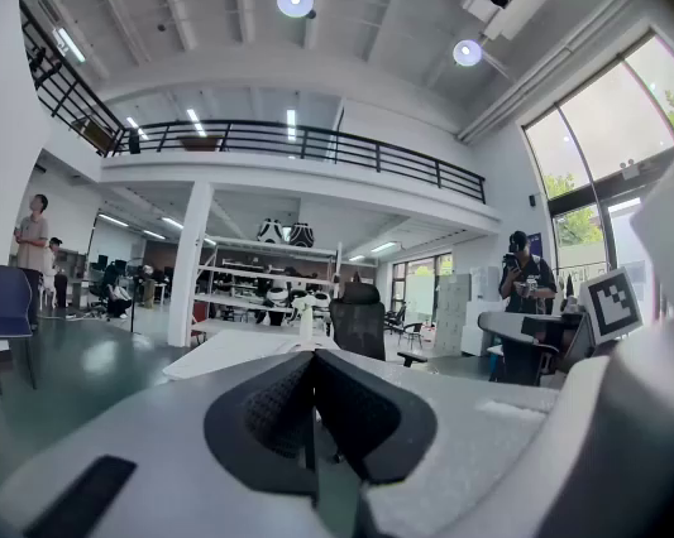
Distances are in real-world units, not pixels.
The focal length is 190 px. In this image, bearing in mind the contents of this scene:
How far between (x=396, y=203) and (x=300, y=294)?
191.6cm

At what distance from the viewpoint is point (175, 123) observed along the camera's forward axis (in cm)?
215.2

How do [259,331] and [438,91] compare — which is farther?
[438,91]

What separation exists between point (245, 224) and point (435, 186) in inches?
177.89

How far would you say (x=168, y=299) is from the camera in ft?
16.960

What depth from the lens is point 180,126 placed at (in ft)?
7.540

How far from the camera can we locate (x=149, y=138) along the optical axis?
2.154m

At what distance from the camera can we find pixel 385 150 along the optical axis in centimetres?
304.0

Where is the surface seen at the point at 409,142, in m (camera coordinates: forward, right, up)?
(3.327, 1.522, 2.530)

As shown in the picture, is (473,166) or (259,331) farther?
(473,166)

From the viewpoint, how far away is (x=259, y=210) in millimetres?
3737

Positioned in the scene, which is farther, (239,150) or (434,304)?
(434,304)

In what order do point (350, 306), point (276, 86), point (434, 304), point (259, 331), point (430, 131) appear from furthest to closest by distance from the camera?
point (434, 304), point (430, 131), point (276, 86), point (259, 331), point (350, 306)

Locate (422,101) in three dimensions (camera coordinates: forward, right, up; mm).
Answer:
(3128, 1970, 3536)

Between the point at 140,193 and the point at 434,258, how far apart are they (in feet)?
24.577

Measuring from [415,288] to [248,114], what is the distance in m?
7.363

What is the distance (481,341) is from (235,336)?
377.8cm

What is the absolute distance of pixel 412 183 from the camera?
2.722 meters

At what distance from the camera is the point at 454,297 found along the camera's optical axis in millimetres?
3790

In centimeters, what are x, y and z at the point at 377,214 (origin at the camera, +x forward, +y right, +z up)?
(355.4, 78.6, 104.2)

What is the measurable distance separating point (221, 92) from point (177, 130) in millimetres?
2879

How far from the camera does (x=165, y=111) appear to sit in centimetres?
351.5

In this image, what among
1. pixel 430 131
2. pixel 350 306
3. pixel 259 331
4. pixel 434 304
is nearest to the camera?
pixel 350 306
